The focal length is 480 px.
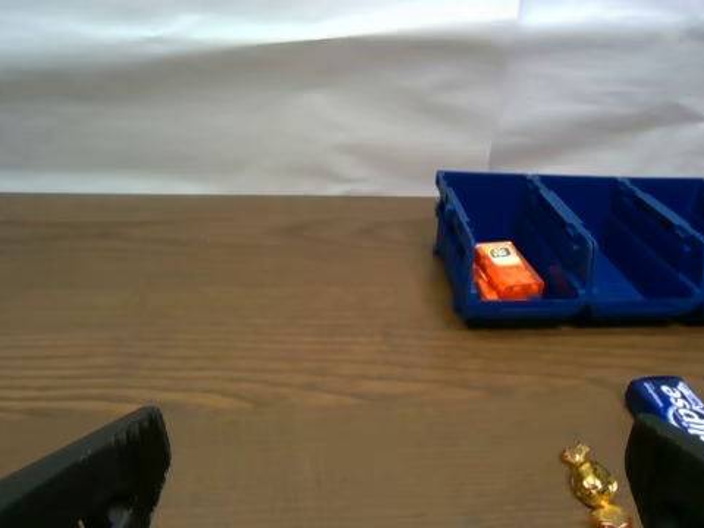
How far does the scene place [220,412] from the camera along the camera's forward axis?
12.56 inches

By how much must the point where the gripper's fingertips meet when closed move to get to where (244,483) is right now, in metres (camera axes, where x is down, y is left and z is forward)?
(0.089, 0.068, 0.178)

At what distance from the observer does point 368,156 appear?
596 millimetres

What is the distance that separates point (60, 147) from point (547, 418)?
0.606 meters

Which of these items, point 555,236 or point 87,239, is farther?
point 87,239

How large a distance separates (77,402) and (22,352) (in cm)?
7.8

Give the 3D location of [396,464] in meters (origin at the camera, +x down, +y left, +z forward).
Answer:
(0.121, -0.027, 0.284)

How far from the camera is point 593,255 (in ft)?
1.170

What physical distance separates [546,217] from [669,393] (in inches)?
7.23

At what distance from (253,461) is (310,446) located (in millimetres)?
34

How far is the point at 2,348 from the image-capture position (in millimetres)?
371

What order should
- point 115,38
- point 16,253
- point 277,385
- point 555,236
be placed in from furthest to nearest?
point 115,38 > point 16,253 > point 555,236 > point 277,385

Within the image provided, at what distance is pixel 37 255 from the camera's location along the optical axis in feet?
1.592

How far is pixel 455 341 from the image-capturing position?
1.251ft

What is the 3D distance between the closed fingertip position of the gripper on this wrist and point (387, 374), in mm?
257

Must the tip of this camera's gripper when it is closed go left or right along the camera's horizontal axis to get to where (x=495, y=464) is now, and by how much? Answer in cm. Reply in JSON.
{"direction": "right", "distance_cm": 8.0}

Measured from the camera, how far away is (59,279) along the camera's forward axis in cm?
45.0

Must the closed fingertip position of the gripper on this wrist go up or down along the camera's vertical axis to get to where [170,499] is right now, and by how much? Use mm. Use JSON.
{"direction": "down", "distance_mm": 93}

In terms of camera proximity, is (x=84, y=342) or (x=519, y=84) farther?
(x=519, y=84)

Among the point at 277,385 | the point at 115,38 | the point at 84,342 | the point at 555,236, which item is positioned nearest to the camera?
the point at 277,385

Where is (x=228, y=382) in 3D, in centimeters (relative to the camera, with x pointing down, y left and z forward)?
(8.3, 8.7, 34.3)

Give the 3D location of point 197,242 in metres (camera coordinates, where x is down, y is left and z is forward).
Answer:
(-0.022, 0.162, 0.514)

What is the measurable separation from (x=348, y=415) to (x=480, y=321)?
0.145m

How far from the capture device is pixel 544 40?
0.523 metres

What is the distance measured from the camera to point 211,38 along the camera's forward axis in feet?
1.735

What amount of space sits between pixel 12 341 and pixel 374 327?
277mm

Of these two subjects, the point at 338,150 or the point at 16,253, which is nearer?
the point at 16,253
